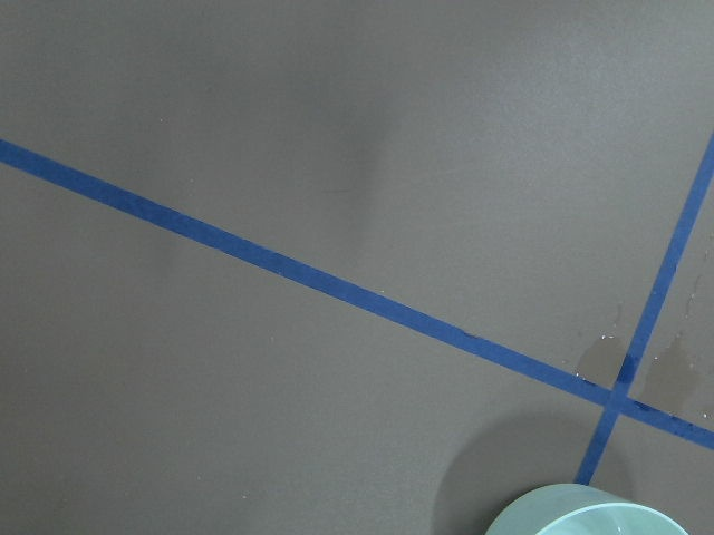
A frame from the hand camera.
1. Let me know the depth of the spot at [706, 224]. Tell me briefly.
Around 29.2 cm.
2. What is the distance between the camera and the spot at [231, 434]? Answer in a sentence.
That's 26.3 cm.
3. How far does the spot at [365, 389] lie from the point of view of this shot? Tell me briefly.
27.2 cm, roughly.
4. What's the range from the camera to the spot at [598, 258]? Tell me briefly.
About 28.5 cm.
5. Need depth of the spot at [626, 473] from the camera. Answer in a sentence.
Its depth is about 29.6 cm.
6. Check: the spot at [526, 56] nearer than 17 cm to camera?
no
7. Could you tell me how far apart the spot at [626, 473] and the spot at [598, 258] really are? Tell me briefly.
About 12.6 cm apart.
